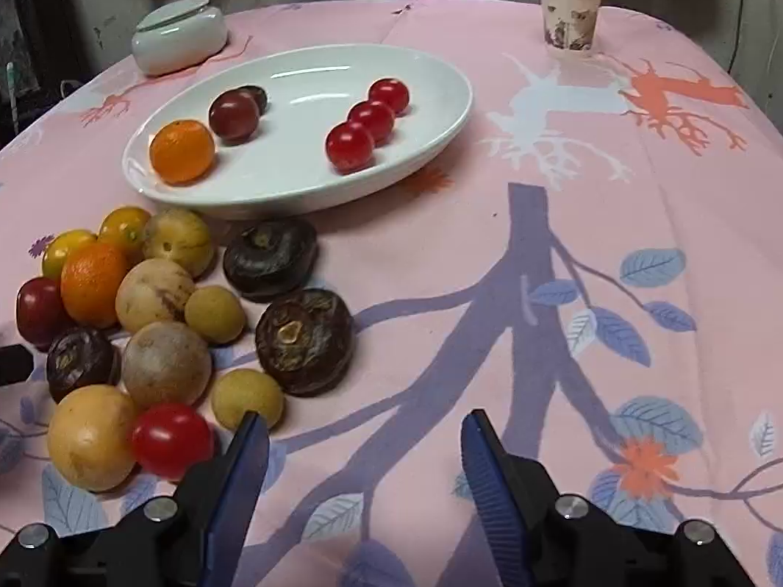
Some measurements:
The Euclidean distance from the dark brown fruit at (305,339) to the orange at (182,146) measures 179 mm.
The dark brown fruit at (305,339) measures 41 mm across.
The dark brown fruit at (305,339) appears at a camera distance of 175 mm.
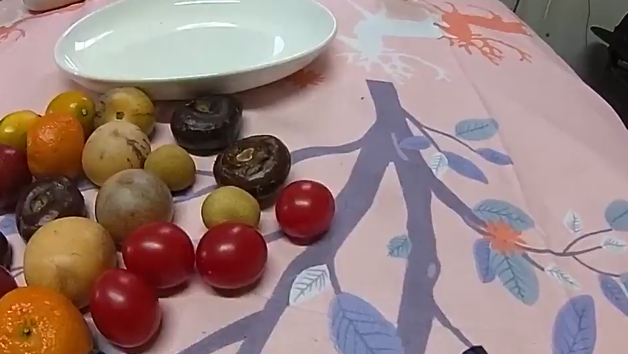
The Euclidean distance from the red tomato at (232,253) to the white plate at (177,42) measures 278 mm.
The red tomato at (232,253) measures 30 mm across.
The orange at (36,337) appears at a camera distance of 123 mm.
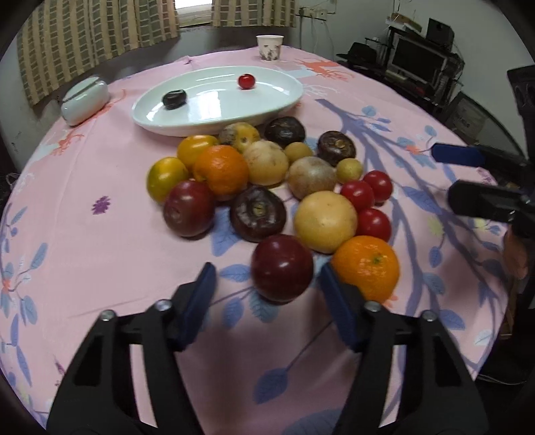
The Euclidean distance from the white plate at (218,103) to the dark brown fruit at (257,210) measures 220 mm.
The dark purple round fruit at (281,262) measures 34 mm across.
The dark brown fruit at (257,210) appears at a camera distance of 143 mm.
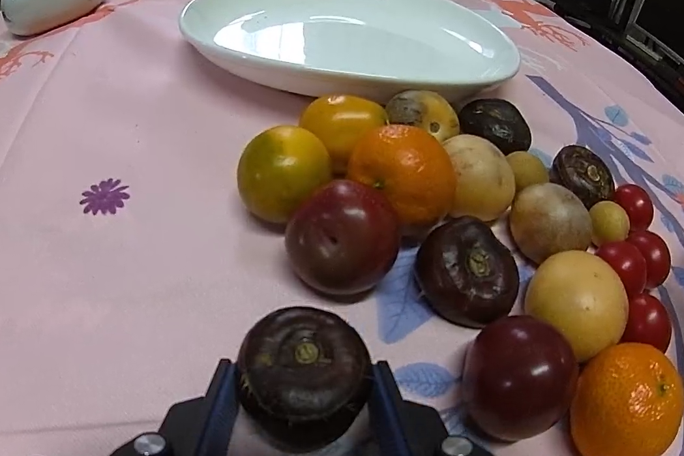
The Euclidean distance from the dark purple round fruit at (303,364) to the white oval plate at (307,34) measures 274 mm.
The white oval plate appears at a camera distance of 281 mm.
